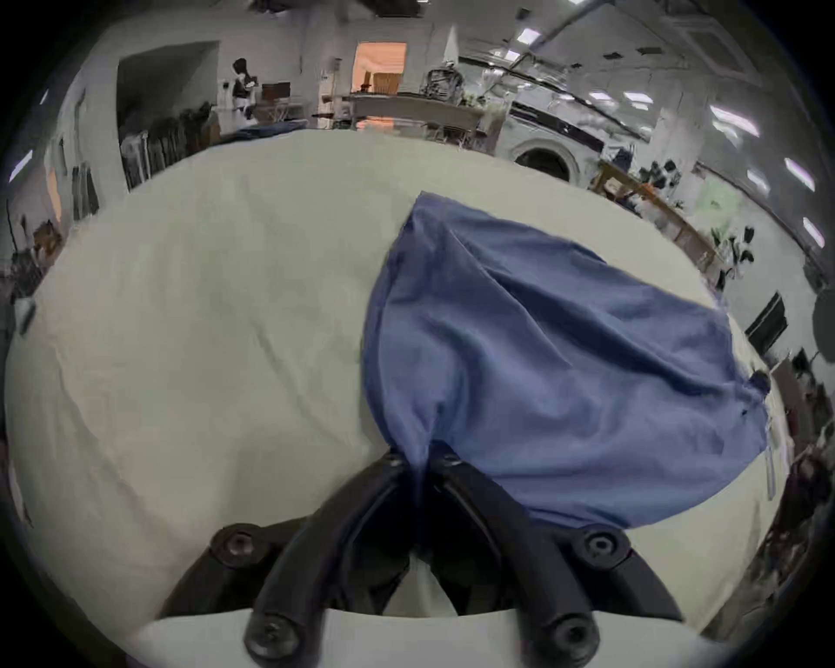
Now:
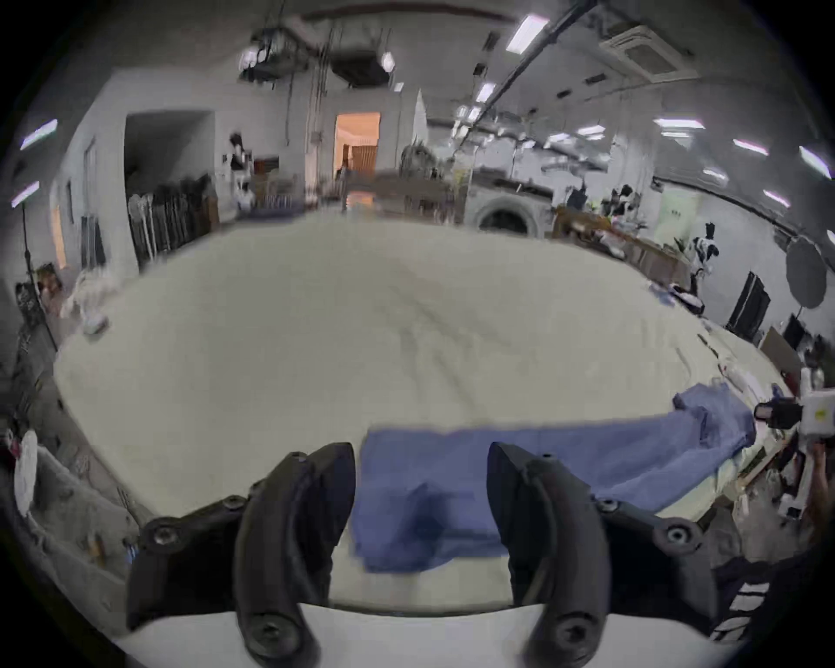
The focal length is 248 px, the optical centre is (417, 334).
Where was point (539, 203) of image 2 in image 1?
[585, 151]
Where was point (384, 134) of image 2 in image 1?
[410, 64]
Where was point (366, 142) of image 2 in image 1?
[389, 70]
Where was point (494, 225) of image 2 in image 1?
[530, 166]
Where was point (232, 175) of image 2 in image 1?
[235, 103]
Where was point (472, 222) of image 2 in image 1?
[507, 155]
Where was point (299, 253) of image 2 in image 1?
[250, 171]
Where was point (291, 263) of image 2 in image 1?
[228, 187]
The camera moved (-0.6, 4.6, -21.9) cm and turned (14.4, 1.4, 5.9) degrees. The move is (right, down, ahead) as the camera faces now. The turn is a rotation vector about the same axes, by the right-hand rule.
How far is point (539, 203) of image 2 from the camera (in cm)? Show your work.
In image 1: (585, 151)
Lens distortion: too large to triangulate
Estimated depth ≈ 138.2 cm
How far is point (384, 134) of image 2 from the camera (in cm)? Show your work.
In image 1: (410, 64)
Lens distortion: too large to triangulate
Estimated depth ≈ 480.2 cm
